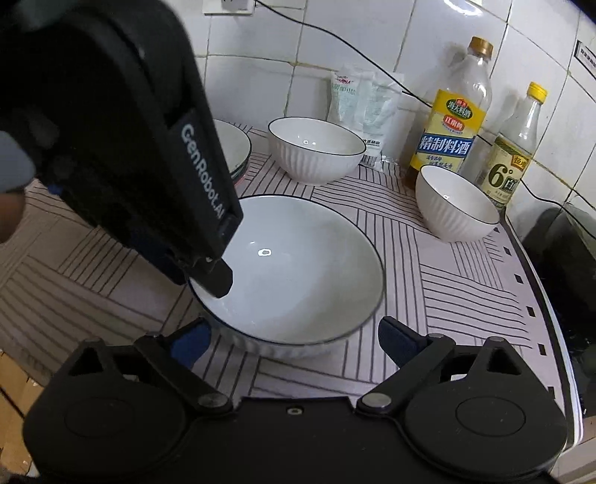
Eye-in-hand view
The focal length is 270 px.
* **estimated depth of point 291,66:** 34.8 cm
* **point 109,458 distance to camera:** 3.2 cm
* **which farther point 482,180 vs point 354,344:** point 482,180
* **point 306,388 to point 291,66 straight line:** 41.9 cm
